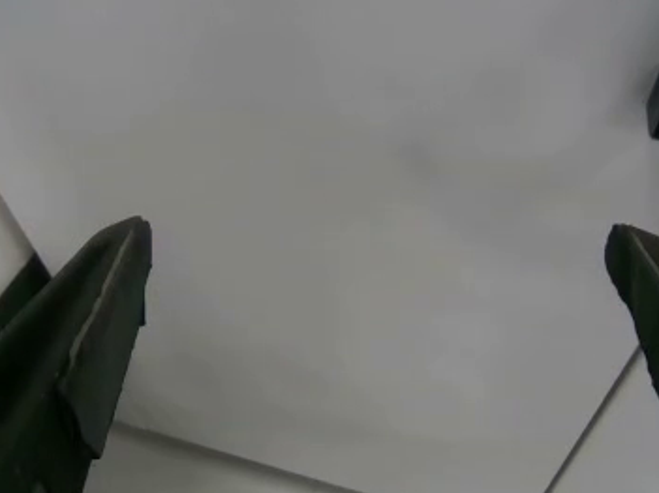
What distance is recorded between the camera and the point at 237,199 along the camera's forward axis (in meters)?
0.287

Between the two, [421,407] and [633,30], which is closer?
[633,30]

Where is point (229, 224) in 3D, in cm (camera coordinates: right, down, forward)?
(-4.9, -1.1, 30.3)

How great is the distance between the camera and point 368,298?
31.4 cm

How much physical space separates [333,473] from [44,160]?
0.334 meters

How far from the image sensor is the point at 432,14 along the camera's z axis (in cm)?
19.2

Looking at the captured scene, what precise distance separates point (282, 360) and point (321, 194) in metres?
0.159

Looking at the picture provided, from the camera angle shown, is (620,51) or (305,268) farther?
(305,268)

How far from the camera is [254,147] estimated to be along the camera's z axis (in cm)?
25.9

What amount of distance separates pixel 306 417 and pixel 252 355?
2.93 inches

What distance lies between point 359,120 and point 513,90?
0.187 feet

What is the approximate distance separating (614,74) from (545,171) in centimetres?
4.5

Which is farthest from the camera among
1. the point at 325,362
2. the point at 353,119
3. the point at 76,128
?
the point at 325,362

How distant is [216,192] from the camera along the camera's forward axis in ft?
0.943

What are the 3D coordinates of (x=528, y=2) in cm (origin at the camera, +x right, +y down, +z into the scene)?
(5.8, -7.2, 18.1)

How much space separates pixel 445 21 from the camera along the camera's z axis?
0.193m

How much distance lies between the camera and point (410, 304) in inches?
12.05

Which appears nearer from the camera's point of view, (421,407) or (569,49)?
(569,49)

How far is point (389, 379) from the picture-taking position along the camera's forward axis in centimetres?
36.7

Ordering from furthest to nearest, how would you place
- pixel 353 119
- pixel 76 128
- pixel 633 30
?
1. pixel 76 128
2. pixel 353 119
3. pixel 633 30

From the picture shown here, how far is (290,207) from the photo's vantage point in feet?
0.915

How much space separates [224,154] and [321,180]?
0.146ft

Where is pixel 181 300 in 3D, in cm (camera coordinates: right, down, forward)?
(-9.1, 3.3, 37.6)
